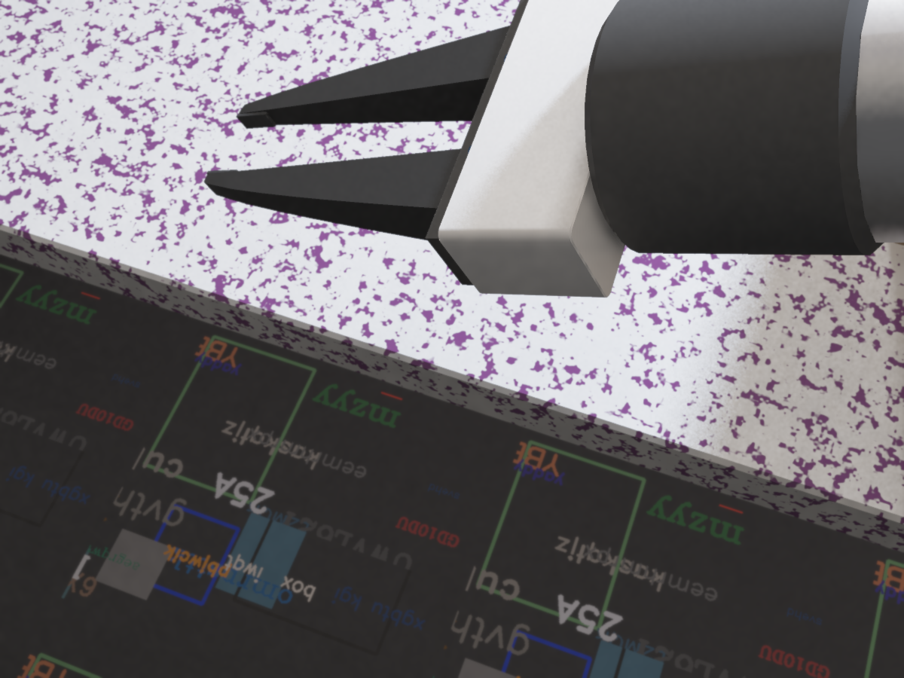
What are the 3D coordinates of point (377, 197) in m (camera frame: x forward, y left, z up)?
(0.311, 0.021, 0.041)

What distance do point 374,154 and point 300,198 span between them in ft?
0.558

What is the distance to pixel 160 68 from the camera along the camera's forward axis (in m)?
0.524

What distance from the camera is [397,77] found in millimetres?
338

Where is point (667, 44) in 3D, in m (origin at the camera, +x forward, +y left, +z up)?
(0.252, -0.051, 0.069)

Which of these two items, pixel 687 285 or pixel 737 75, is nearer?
pixel 737 75

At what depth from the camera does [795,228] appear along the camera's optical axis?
250 millimetres

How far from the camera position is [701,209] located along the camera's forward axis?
0.257m

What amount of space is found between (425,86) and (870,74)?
14.1cm

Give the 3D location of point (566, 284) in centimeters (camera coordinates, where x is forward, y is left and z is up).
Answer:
(28.1, -3.0, 1.4)

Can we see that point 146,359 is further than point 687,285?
Yes

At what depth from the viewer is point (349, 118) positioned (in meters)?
0.356

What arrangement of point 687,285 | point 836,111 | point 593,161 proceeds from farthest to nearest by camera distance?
point 687,285 > point 593,161 > point 836,111

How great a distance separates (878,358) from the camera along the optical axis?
44.0cm

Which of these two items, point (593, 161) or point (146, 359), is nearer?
point (593, 161)

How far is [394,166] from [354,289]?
0.151 metres

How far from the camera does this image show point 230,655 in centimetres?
99.5

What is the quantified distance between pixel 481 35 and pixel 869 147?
0.447ft

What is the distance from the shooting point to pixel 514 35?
311 millimetres

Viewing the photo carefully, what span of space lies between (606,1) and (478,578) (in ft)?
2.604

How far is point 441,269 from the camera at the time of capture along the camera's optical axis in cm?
46.5

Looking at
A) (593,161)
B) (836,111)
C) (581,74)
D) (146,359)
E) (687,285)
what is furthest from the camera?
(146,359)

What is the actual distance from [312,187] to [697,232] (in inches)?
4.88
